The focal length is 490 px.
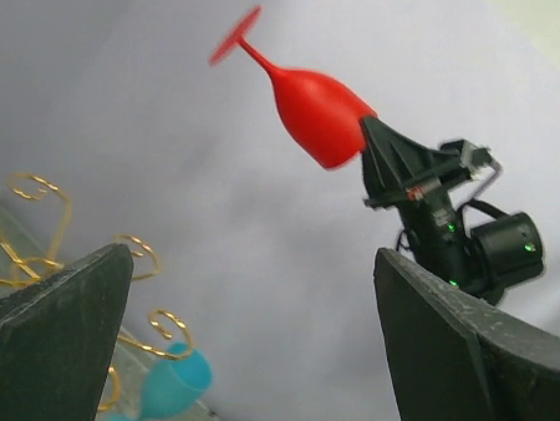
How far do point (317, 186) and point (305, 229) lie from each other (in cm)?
8.2

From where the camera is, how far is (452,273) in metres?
0.52

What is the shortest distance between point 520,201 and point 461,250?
0.37m

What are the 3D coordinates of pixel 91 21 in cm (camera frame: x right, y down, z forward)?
(-33.7, -33.7, 84.9)

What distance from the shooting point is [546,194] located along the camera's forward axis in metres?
0.82

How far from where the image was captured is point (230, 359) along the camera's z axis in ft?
3.11

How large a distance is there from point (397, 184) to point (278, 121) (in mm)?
428

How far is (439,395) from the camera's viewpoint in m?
0.10

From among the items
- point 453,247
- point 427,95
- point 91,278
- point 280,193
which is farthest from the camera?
point 280,193

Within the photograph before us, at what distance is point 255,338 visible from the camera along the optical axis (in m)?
0.93

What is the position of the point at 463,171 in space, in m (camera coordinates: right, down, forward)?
(0.195, -0.042, 0.521)

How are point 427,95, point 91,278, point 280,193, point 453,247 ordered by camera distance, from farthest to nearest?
point 280,193, point 427,95, point 453,247, point 91,278

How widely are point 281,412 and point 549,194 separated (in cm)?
62.1

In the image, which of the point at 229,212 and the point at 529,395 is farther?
the point at 229,212

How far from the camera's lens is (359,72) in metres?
0.84

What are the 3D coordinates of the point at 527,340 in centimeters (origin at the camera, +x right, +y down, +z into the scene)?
(4.1, 2.2, 8.2)

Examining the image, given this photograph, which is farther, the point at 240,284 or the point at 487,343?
the point at 240,284

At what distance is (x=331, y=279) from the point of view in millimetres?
892

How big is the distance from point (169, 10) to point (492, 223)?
68.1 cm

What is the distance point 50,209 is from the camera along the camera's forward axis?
3.213ft

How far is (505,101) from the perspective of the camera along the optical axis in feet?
2.66

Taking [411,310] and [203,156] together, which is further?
[203,156]

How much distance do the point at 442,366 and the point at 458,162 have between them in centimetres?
45.8
